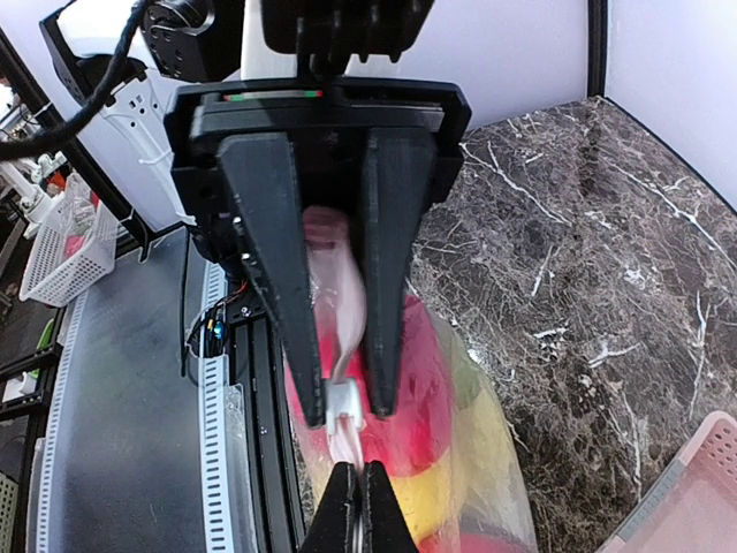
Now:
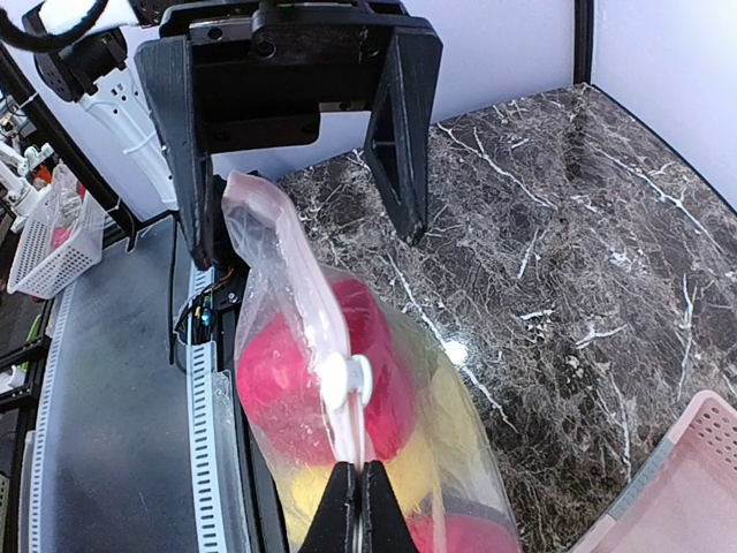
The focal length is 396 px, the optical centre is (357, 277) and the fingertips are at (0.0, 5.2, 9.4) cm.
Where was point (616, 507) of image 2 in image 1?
[626, 528]
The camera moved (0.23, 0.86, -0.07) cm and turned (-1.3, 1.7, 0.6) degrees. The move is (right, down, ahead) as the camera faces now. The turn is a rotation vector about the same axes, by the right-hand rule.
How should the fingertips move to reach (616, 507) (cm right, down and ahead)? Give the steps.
Same point in image 1: (626, 528)
Lens distortion: too large to triangulate
Depth by eye ≈ 21.8 cm
Right of the camera ≈ 19.5 cm
Down from the camera ≈ 17.3 cm
Offset = (right, down, depth) - fingertips = (19.5, 17.3, 21.8) - (0.0, 5.2, 9.4) = (19.5, 12.1, 12.4) cm
Between the fingers? no
